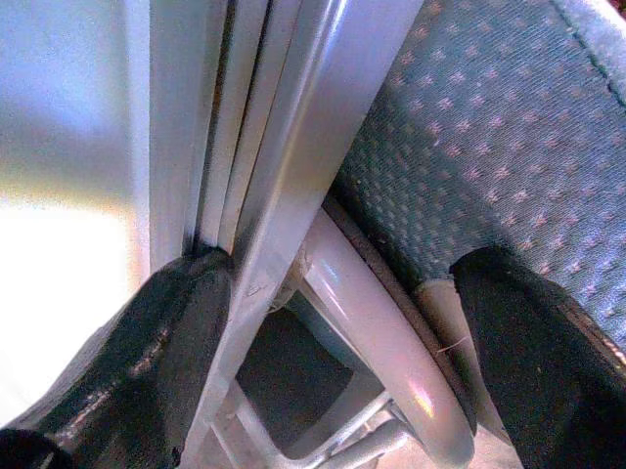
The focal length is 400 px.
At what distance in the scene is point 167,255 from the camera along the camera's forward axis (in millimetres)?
88

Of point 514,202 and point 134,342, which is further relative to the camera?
point 514,202

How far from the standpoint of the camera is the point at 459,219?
112 mm

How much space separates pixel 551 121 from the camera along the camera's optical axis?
75 mm

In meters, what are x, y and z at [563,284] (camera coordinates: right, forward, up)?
(0.051, 0.080, -0.011)

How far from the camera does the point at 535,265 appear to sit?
0.087m

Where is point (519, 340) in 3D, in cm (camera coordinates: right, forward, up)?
(3.9, 7.6, -2.1)

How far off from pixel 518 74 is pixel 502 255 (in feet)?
0.144

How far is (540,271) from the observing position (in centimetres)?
8.5

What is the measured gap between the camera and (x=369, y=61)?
6.9 centimetres

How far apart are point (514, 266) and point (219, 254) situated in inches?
2.49

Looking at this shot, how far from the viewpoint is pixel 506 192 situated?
9.1cm

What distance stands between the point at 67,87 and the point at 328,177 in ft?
0.171

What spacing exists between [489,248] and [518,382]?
33 millimetres

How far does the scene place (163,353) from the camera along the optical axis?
61 millimetres

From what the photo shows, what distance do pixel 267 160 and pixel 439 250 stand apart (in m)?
0.059

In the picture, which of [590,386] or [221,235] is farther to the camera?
[221,235]

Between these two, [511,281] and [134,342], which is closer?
[134,342]

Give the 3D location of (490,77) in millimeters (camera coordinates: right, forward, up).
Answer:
(33, 73, 28)

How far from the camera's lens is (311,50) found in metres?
0.065

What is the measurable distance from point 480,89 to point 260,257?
71mm
